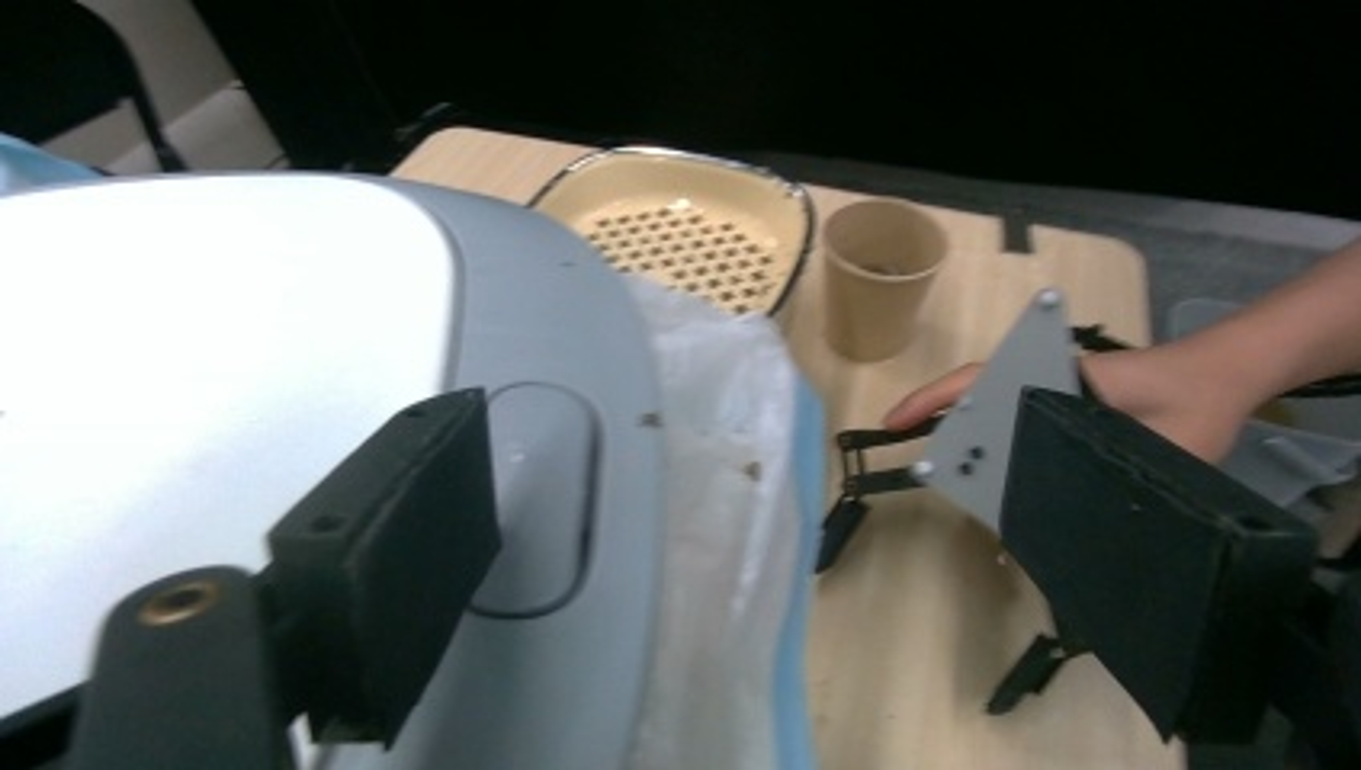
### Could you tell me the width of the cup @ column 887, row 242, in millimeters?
Just about 59 mm.

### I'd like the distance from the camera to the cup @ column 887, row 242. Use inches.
Looks like 17.2 in.

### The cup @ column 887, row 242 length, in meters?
It comes to about 0.097 m.

